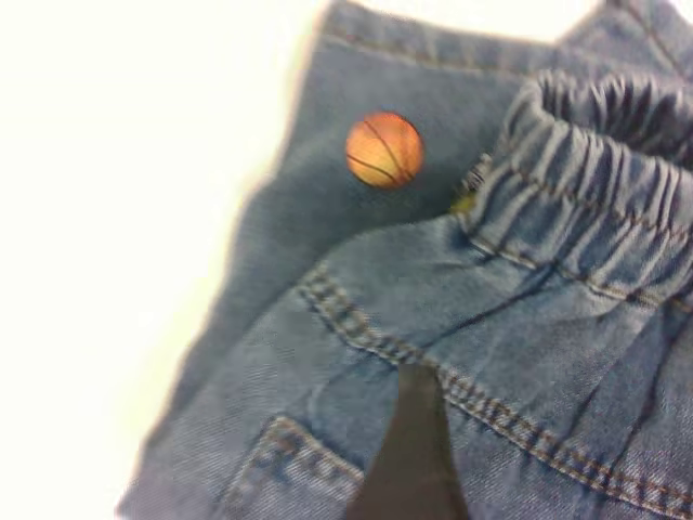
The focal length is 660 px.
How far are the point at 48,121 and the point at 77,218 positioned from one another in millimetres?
43

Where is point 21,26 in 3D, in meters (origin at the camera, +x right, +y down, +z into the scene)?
(-0.141, -0.102, 0.283)

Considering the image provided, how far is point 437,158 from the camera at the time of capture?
26.5 cm

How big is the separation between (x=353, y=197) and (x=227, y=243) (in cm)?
5.8

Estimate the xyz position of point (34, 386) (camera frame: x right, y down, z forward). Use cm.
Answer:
(-13.1, 4.9, 27.6)

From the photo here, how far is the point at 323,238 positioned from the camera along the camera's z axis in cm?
26.7

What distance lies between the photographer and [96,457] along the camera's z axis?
0.276m

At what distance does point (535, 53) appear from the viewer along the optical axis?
0.905 feet

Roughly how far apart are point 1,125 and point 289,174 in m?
0.123

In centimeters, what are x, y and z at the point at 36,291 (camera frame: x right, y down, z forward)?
(-13.2, 1.0, 27.9)

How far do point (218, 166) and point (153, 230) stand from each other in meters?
0.038

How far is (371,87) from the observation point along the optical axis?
274 millimetres

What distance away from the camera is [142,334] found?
0.279 meters

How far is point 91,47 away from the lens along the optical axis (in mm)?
283

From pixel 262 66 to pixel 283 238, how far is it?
0.077 meters

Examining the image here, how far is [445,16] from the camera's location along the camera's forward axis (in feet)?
0.947

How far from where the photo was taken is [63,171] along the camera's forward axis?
281 millimetres

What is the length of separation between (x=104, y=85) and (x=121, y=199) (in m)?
0.049
